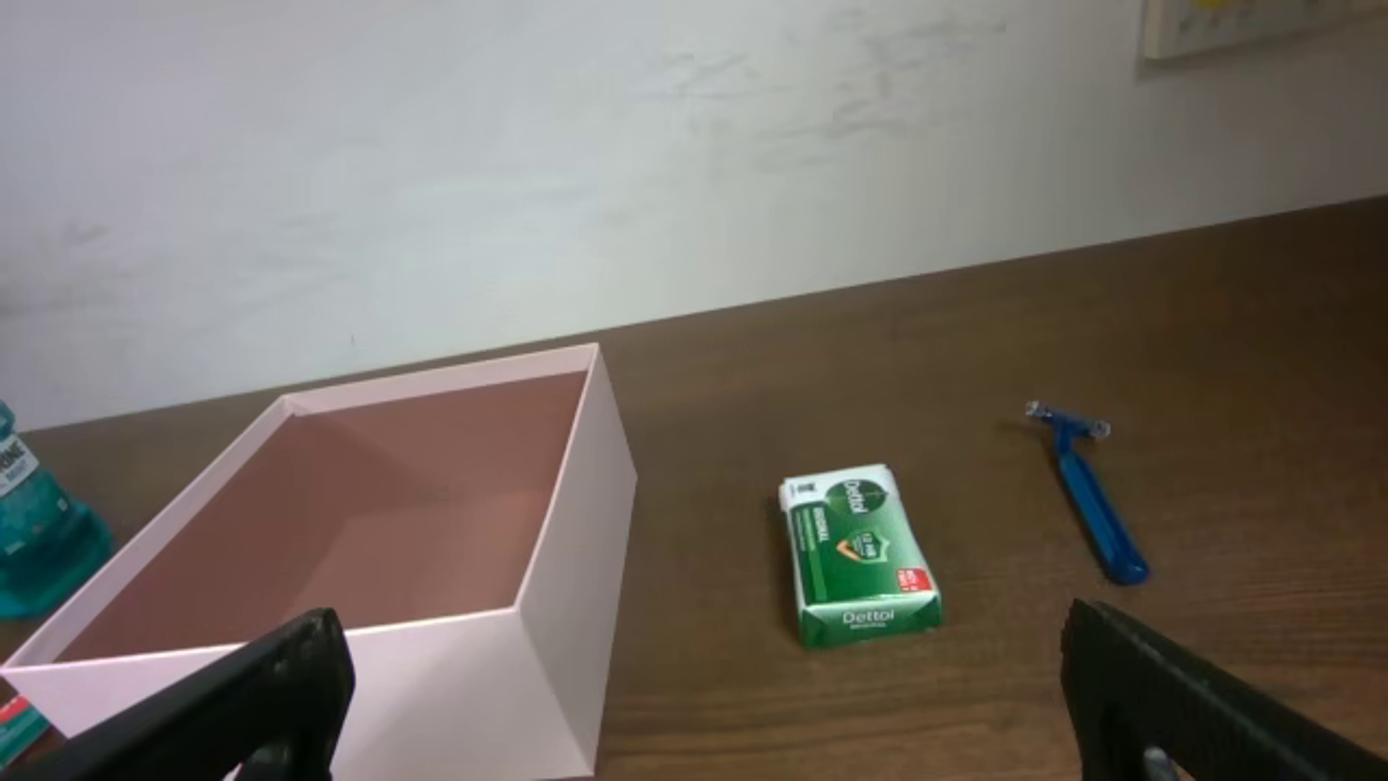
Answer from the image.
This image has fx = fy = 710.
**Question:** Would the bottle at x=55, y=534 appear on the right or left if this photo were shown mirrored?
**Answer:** right

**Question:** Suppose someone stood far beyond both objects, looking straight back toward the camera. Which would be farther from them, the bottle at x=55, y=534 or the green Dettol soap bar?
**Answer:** the green Dettol soap bar

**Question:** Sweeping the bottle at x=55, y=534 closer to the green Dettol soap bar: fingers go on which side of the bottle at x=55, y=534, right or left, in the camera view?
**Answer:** left

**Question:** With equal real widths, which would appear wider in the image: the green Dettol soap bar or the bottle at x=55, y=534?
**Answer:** the green Dettol soap bar

